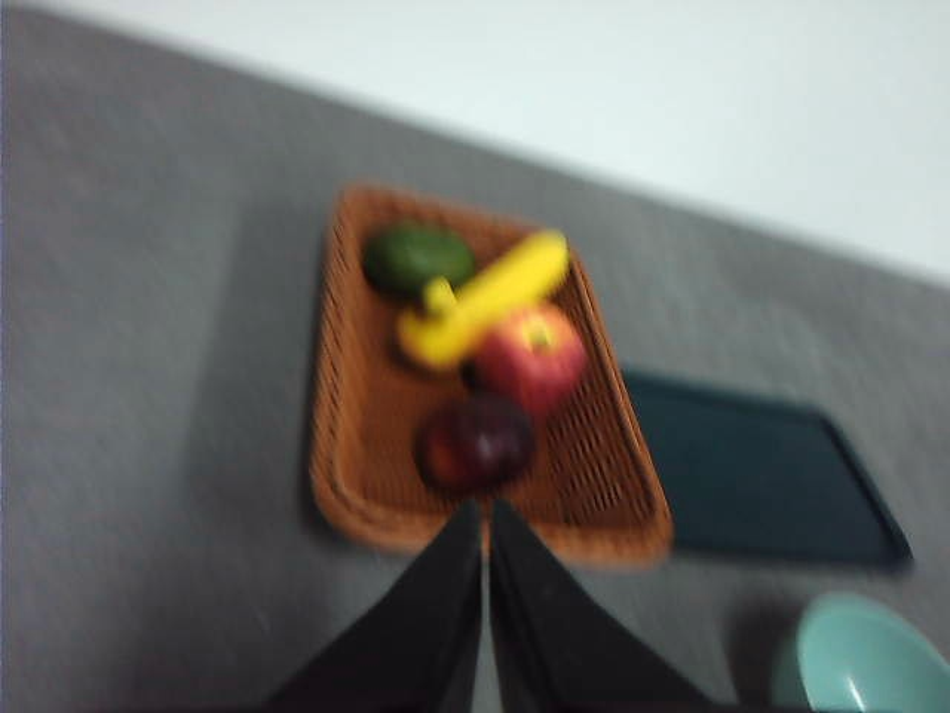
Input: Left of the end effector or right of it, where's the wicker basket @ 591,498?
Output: Right.
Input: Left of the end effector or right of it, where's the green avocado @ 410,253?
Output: Left.
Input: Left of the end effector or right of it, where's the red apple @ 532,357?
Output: Right.
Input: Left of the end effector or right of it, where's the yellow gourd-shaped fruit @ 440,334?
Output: Left.
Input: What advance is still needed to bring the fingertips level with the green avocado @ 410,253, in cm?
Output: 35.7 cm forward.
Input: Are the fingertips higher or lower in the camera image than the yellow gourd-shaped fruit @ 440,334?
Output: In the camera image, the fingertips appear lower than the yellow gourd-shaped fruit @ 440,334.
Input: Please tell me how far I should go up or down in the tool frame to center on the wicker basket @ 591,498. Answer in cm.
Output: The up/down move of the end effector in its own frame that lines it up with the wicker basket @ 591,498 is 15.2 cm down.
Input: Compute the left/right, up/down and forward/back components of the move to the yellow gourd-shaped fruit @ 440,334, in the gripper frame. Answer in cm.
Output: Go 2.8 cm left, 5.6 cm down and 27.3 cm forward.
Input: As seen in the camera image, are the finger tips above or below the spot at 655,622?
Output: The finger tips appear above the spot at 655,622 in the camera image.
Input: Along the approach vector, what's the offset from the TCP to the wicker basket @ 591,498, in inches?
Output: It's 9.8 in.
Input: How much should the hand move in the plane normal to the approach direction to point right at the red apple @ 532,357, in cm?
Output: To center the red apple @ 532,357 on the tool axis, the gripper moves 2.7 cm right and 7.2 cm down.
